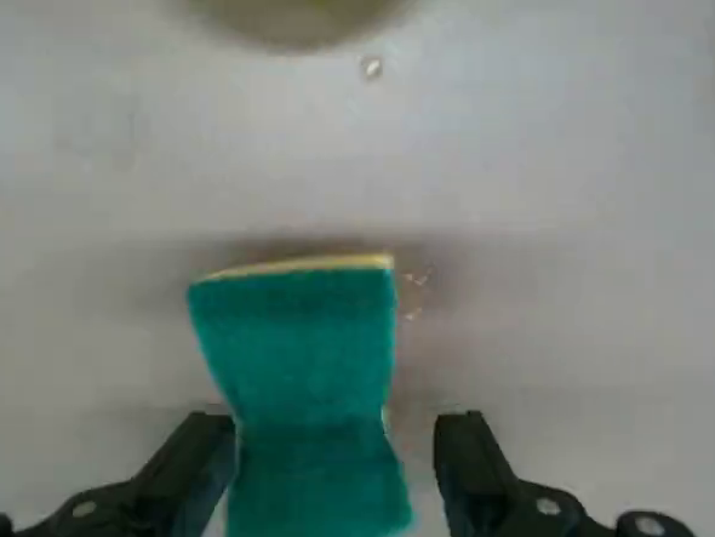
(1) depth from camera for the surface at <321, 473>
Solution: In this image, the depth of the surface at <321, 473> is roughly 155mm.
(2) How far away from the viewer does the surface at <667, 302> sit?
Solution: From the viewpoint of this photo, the surface at <667, 302> is 179mm away.
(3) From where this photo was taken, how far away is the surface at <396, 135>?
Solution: Seen from the camera, the surface at <396, 135> lies at a depth of 169mm.
